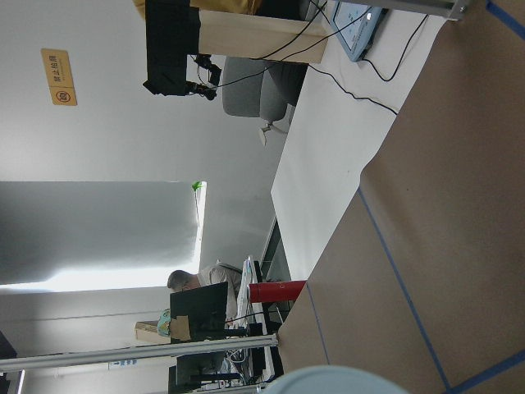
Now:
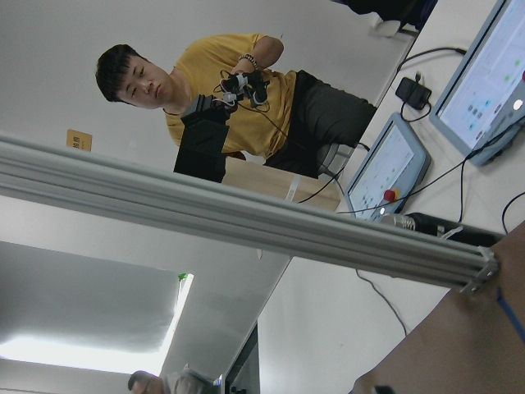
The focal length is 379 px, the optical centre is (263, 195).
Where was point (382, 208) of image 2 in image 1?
[368, 14]
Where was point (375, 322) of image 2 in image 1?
[376, 133]
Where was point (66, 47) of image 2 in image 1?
out of view
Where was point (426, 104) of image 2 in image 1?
out of view
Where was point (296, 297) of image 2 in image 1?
[301, 152]
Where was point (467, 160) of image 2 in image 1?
out of view
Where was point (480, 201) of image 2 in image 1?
out of view
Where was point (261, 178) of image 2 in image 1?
[239, 25]
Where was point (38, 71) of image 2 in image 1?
out of view
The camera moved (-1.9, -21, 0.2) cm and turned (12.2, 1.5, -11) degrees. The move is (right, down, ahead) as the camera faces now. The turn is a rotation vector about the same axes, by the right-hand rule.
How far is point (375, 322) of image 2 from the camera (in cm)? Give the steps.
In image 1: (376, 133)
Lens distortion: small
Corrected for the turn = (376, 133) rotated by (-12.2, -1.5, 11) degrees = (367, 235)
Shift in y = 235 − 322 = -87 px
Pixels from centre = 235 − 195 = 40 px
Depth = (focal length × move down − pixels from centre × move ahead) ÷ shift = (379 × (-21) − 40 × 0.2) ÷ (-87) = (-7959 − 8) ÷ (-87) = -7967 ÷ (-87) = 91.6 cm
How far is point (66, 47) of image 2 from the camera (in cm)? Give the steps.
In image 1: out of view, so can't triangulate
Estimated depth ≈ 215.0 cm
